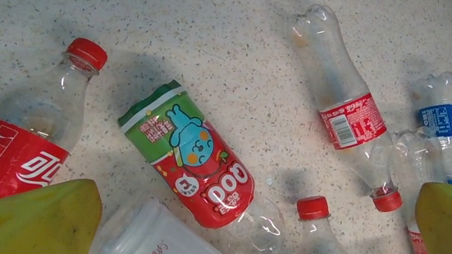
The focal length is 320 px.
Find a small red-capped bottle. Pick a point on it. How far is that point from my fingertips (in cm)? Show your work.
Where the fingertips would meet: at (256, 198), depth ~ 9.3 cm
Small red-capped bottle: at (36, 123), depth ~ 21.6 cm
Ahead = object depth - fingertip depth = 21.6 - 9.3 = 12.3 cm
Right of the fingertips ~ -14.9 cm
Down from the fingertips ~ -0.6 cm
Total distance = sqrt(ahead**2 + right**2 + down**2) = sqrt(12.3**2 + (-14.9)**2 + (-0.6)**2) = 19.3 cm
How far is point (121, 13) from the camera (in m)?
0.32
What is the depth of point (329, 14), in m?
0.37
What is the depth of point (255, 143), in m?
0.34
